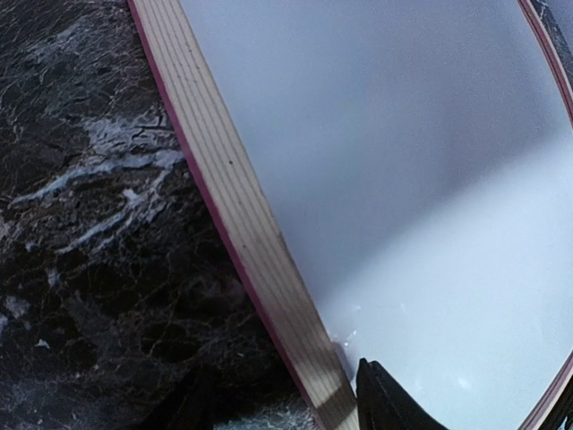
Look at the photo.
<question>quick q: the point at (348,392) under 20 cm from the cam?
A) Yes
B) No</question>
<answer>A</answer>
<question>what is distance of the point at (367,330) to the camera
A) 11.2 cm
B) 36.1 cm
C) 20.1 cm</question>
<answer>A</answer>
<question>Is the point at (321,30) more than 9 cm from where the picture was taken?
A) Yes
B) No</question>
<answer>A</answer>
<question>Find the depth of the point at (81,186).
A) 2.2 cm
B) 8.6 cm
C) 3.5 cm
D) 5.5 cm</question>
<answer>B</answer>
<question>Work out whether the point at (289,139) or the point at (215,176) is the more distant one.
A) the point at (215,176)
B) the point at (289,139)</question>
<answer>B</answer>
